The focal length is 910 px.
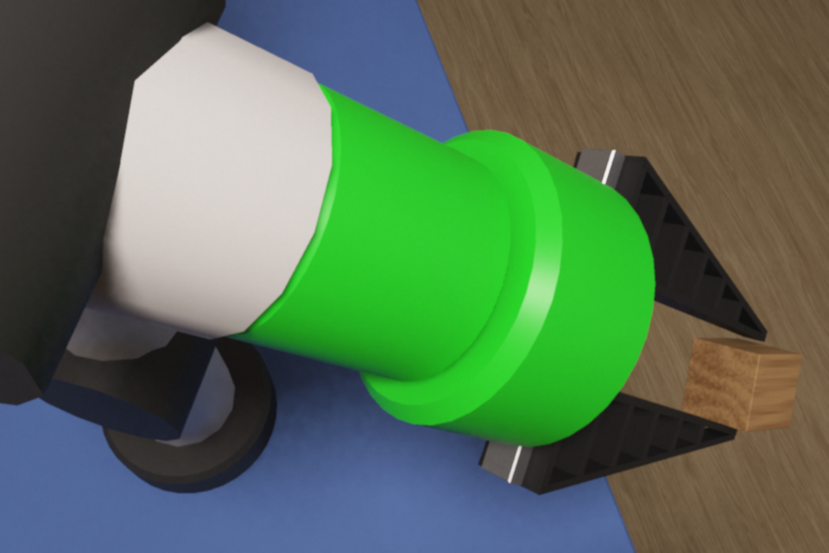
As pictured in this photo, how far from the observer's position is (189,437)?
0.569 m

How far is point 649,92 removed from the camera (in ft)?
5.320

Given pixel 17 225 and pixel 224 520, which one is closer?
pixel 17 225

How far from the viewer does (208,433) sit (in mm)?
578

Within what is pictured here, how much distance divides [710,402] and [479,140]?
0.155 m

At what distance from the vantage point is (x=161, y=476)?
57.3 centimetres

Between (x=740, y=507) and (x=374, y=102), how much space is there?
0.887m

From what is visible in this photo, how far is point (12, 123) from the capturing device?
0.451ft

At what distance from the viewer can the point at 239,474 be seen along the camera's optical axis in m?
0.601

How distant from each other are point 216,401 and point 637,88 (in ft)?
4.123

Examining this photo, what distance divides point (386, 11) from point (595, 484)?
431 millimetres

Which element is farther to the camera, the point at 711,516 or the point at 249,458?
the point at 711,516

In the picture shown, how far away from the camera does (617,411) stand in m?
0.293

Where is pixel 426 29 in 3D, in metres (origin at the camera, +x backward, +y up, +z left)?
(-0.772, 0.209, -0.010)

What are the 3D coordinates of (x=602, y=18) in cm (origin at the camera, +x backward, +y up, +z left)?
(-169.6, 48.0, -35.0)

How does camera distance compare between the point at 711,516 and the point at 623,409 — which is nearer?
the point at 623,409

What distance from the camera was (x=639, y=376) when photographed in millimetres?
1388

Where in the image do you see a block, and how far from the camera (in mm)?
[741, 384], 329 mm
